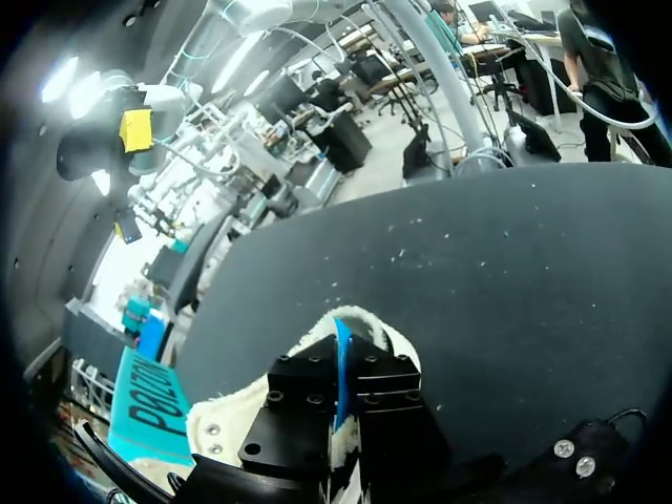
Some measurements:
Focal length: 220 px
point-to-point distance the table at pixel x=504, y=273–the spot at x=195, y=344 - 550 millimeters
depth to the table at pixel x=504, y=273 - 129 millimeters
camera range to the spot at x=522, y=256 - 124 millimeters
